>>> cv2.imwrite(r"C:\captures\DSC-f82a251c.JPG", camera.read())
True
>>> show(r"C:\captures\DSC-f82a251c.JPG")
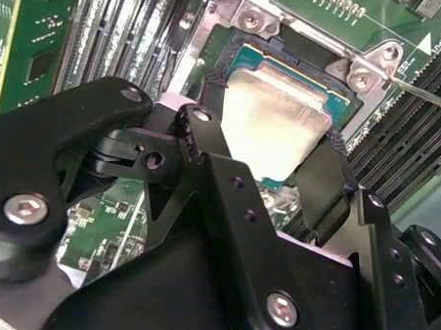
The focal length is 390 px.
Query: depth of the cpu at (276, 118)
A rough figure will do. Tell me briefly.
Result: Around 14 cm.
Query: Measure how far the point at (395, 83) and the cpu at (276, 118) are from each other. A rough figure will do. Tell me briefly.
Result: Approximately 4 cm.
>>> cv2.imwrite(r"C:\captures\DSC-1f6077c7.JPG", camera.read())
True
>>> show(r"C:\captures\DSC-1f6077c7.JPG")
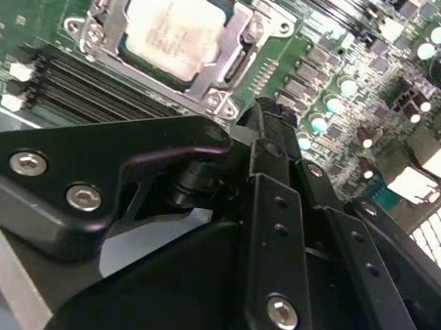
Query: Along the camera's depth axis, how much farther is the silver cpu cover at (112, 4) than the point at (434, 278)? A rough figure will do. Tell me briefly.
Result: Close to 9 cm.
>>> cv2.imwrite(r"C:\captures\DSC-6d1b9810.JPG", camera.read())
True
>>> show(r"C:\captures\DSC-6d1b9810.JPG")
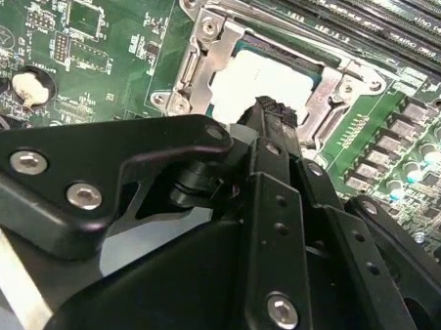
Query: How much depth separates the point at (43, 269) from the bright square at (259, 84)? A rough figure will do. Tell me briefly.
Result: Looks like 11 cm.
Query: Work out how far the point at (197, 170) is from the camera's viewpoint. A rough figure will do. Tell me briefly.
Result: Approximately 11 cm.
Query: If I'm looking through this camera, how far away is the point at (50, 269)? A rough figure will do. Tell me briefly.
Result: Looks like 7 cm.
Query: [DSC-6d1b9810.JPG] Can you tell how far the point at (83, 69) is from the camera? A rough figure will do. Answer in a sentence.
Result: It's about 20 cm away.
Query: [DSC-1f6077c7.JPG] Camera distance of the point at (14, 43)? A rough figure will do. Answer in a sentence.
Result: I'd estimate 21 cm.
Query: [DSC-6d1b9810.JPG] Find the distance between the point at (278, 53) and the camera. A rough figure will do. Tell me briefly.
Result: About 17 cm.
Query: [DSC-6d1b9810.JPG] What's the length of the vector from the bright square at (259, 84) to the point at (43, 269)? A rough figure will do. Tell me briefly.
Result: Somewhere around 13 cm.
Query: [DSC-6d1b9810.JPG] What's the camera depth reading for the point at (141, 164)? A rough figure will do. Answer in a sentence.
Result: The depth is 9 cm.
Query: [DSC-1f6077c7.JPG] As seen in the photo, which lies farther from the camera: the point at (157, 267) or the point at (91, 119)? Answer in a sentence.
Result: The point at (91, 119) is the farther one.
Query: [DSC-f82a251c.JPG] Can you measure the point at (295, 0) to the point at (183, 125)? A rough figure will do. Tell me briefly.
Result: ~6 cm
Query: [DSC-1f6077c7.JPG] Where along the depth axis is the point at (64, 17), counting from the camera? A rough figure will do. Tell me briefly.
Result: Maybe 20 cm.
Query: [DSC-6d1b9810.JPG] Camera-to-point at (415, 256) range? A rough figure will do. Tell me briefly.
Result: 10 cm or so.
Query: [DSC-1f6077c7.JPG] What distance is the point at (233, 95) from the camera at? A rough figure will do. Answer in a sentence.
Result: The depth is 22 cm.
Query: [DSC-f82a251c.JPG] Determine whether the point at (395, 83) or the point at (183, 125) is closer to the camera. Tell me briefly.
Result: Should be the point at (183, 125).
